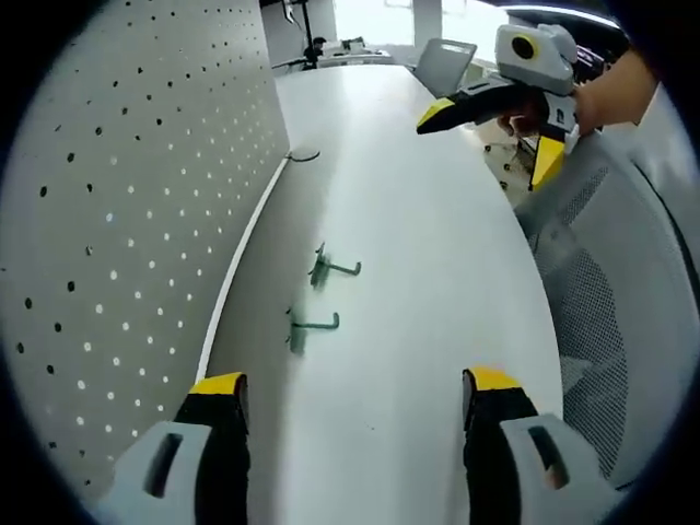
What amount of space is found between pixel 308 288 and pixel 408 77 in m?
1.197

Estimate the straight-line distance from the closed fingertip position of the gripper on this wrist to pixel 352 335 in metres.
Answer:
0.069

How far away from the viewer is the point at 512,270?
21.3 cm

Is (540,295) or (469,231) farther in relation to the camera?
(469,231)

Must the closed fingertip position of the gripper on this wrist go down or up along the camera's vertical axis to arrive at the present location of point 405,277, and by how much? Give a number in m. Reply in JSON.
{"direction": "up", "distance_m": 0.041}

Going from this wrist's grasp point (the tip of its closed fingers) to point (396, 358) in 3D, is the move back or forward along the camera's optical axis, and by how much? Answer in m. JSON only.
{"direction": "forward", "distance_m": 0.054}

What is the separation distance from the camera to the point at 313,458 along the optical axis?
0.133 meters

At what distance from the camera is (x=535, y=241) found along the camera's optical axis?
241mm

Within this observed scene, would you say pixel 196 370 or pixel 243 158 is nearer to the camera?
pixel 196 370

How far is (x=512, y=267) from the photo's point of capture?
0.708ft

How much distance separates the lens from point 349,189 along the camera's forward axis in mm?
301

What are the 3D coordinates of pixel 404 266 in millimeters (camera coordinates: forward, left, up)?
(227, -51, 1)

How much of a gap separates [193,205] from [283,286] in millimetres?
120

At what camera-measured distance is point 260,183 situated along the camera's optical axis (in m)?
0.288

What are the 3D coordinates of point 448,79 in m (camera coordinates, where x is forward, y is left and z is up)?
(0.678, -0.412, 0.805)

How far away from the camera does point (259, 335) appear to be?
196 millimetres

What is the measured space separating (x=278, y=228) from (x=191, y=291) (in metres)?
0.133

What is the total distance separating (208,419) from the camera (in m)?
0.058

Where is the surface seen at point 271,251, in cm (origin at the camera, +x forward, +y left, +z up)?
(25.1, 9.2, 1.9)

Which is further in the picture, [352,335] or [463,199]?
[463,199]

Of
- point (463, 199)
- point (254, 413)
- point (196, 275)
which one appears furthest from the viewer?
point (463, 199)

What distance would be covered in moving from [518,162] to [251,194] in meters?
2.225

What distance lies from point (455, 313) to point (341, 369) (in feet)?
0.370

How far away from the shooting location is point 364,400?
0.160m

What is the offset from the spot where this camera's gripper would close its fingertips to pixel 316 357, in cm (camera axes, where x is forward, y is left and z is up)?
(5.9, 2.8, -2.5)

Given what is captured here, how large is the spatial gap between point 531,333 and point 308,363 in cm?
21.4

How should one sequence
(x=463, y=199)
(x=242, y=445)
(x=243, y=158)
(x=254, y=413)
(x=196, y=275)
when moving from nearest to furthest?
(x=242, y=445) < (x=254, y=413) < (x=196, y=275) < (x=243, y=158) < (x=463, y=199)
